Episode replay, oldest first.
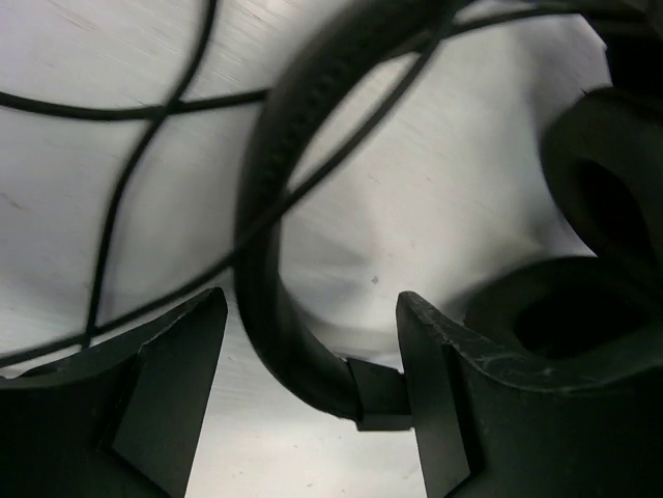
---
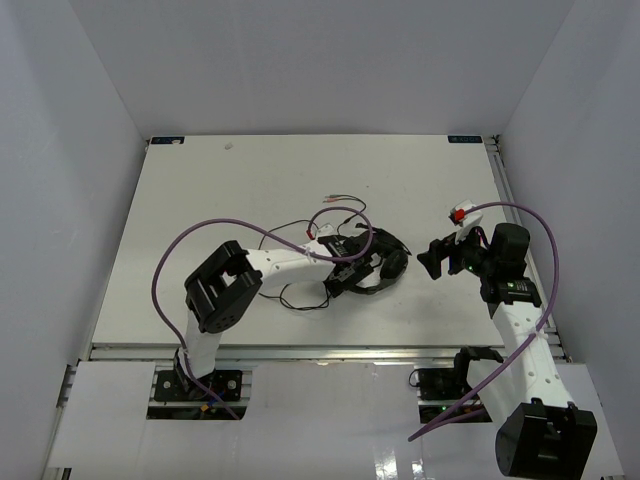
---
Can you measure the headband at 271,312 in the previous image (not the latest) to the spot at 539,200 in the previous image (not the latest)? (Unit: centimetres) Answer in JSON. {"answer_cm": 12.5}
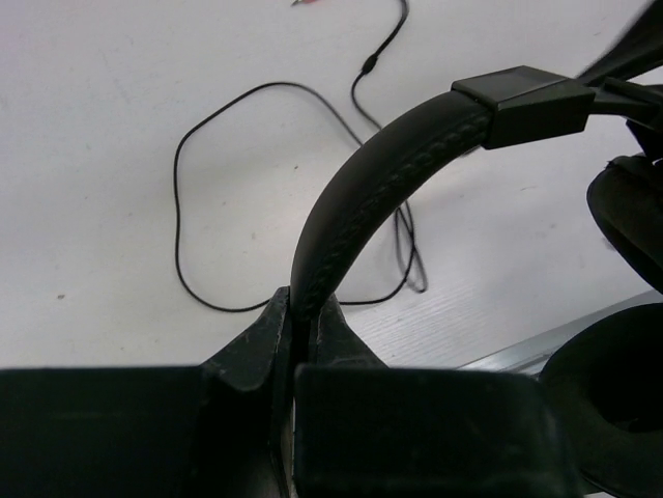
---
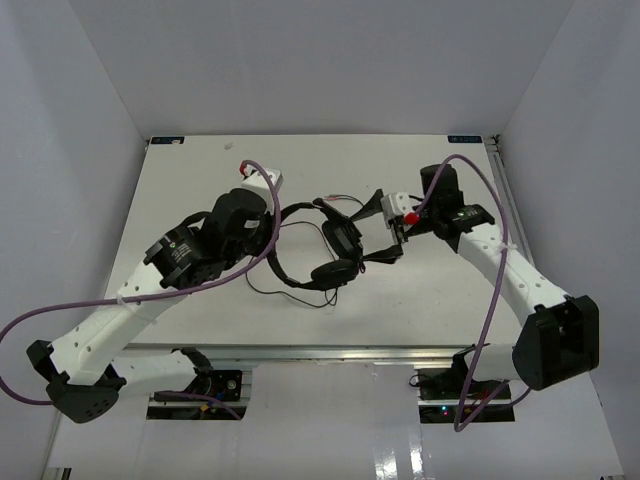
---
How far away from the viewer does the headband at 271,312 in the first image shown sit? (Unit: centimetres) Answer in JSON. {"answer_cm": 13.5}
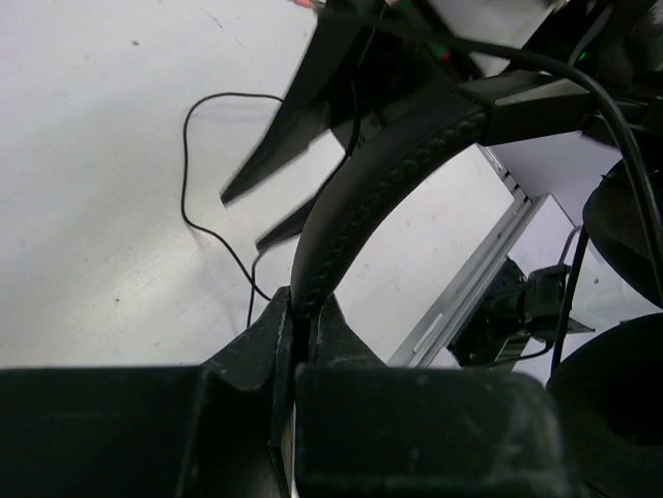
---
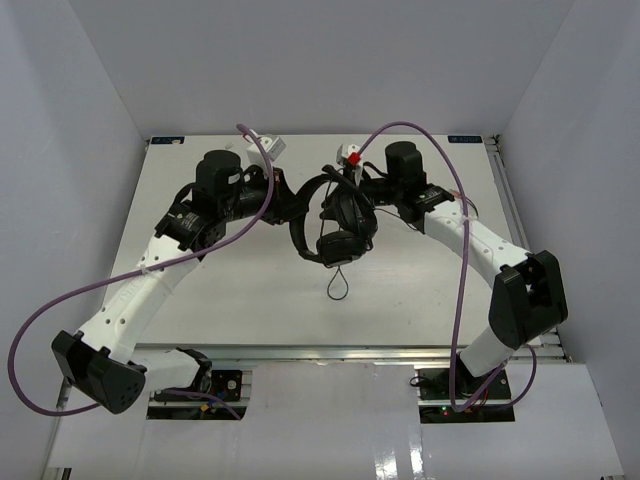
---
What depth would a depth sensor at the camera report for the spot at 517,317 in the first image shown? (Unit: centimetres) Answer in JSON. {"answer_cm": 17.0}
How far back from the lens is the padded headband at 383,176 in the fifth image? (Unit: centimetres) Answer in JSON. {"answer_cm": 9.6}
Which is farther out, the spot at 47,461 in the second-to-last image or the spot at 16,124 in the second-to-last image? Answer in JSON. {"answer": "spot at 16,124 in the second-to-last image"}
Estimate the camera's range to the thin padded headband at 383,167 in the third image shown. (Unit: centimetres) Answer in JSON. {"answer_cm": 9.7}
